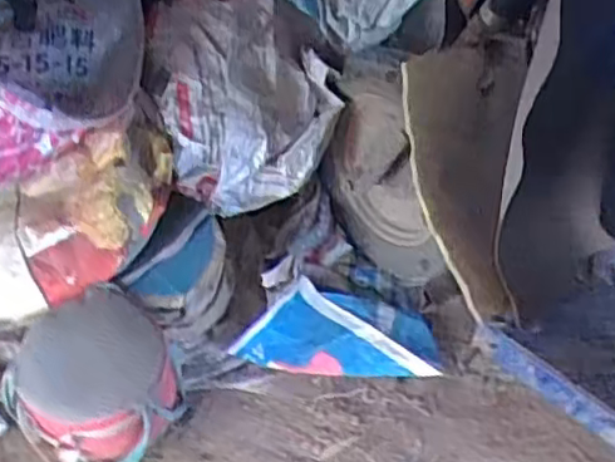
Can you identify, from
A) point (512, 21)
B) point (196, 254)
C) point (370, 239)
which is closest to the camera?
point (512, 21)

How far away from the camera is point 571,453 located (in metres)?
1.51

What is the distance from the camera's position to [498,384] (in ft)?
5.20

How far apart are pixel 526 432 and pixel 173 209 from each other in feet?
2.51

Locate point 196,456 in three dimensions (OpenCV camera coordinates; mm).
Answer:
(-193, 392, 1428)

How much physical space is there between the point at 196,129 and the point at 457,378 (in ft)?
2.26

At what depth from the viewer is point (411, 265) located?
1.67 metres

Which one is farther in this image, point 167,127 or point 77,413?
point 167,127

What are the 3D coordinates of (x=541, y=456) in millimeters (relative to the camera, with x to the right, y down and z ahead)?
(421, 406, 1506)

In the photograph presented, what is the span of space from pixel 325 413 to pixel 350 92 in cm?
60.5

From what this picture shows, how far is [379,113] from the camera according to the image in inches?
58.68

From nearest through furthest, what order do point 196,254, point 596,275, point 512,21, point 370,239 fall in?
point 512,21 → point 596,275 → point 196,254 → point 370,239

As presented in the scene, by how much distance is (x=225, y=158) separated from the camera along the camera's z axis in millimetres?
1538

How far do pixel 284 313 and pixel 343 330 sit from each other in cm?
12.3

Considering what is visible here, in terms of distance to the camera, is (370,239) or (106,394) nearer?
(106,394)

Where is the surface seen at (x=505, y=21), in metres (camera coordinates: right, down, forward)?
(0.276, -0.293, 1.152)

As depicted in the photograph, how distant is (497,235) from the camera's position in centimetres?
124.7

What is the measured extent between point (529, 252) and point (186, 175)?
633 millimetres

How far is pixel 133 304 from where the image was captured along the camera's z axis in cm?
141.9

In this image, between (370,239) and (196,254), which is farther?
(370,239)

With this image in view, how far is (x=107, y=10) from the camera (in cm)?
163.3

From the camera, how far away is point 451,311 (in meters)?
1.61

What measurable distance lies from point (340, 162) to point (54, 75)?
1.967 ft
